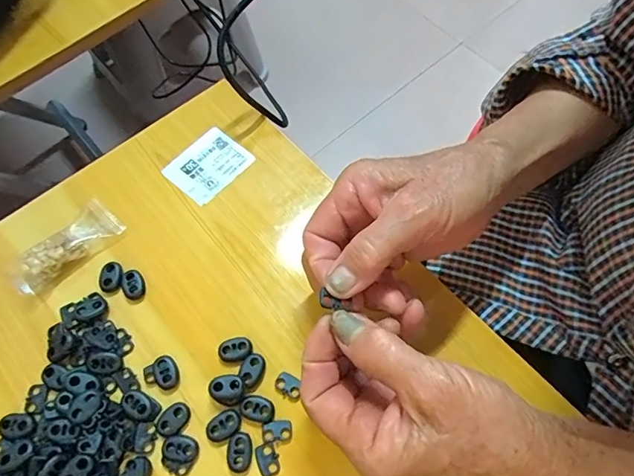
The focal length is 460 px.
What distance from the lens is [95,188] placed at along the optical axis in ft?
1.169

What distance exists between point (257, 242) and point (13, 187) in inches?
21.48

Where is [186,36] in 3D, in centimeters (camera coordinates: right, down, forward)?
(-30.5, -47.0, 108.6)

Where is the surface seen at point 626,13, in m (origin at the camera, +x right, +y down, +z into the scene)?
(0.208, -0.152, 0.309)

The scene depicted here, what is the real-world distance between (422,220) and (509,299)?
15.3cm

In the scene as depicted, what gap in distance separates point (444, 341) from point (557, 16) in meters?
2.014

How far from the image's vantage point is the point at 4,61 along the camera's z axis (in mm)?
422

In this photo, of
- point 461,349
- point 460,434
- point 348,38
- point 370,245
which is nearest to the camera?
point 460,434

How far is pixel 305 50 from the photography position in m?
1.376

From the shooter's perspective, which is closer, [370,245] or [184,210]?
[370,245]

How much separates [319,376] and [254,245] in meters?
0.133

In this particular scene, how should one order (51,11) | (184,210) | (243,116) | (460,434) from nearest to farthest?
(460,434), (184,210), (243,116), (51,11)

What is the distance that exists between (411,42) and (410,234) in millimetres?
1611

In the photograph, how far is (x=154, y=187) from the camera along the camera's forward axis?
363 mm

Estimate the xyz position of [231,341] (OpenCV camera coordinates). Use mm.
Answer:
(-57, 68, 307)

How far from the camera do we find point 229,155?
376mm

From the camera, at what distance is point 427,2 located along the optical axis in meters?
1.634

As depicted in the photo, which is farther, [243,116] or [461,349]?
[243,116]

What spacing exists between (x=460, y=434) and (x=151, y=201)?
10.58 inches

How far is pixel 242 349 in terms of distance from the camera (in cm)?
30.6

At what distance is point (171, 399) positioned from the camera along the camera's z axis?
0.969ft

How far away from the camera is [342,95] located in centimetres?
162.5

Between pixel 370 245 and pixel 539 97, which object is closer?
pixel 370 245
